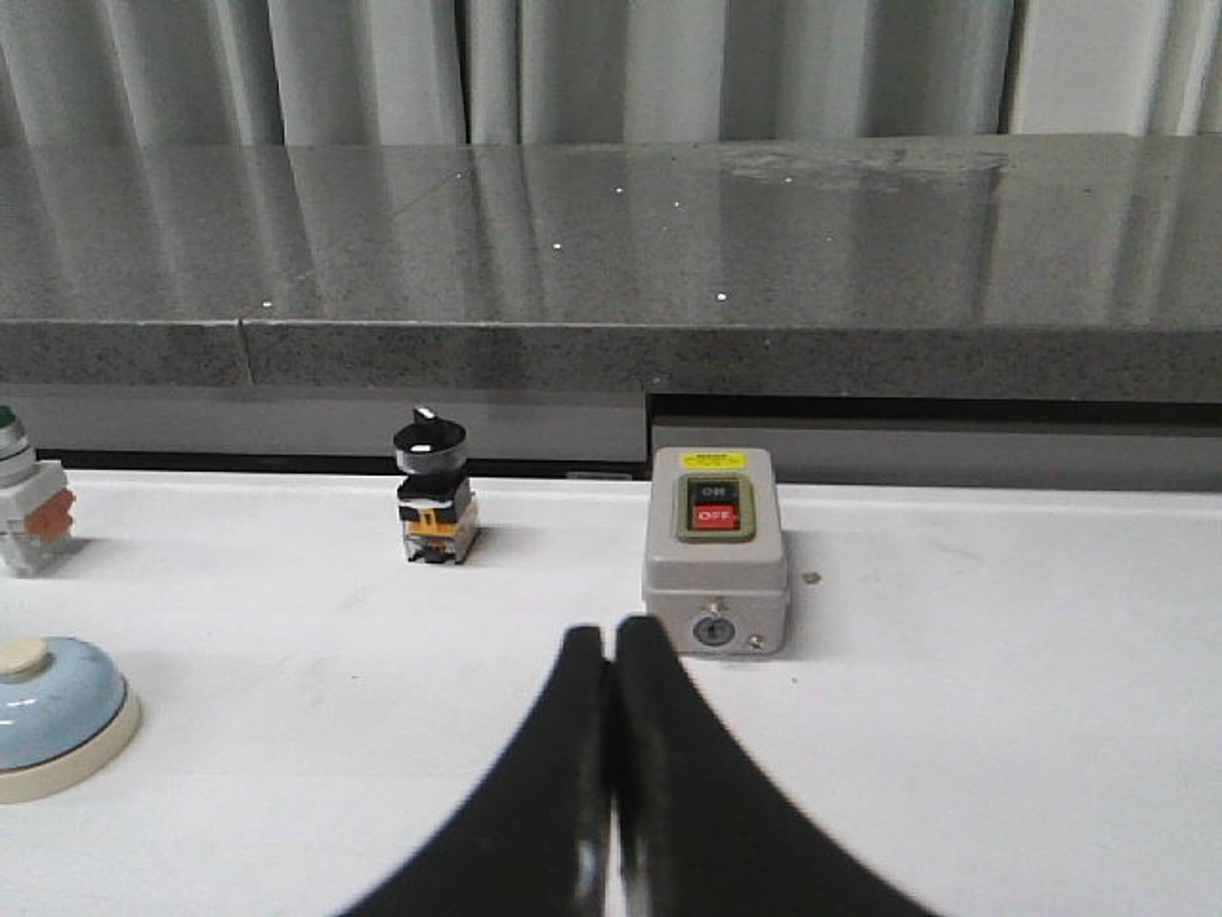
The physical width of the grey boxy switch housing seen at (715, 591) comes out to 6 cm.
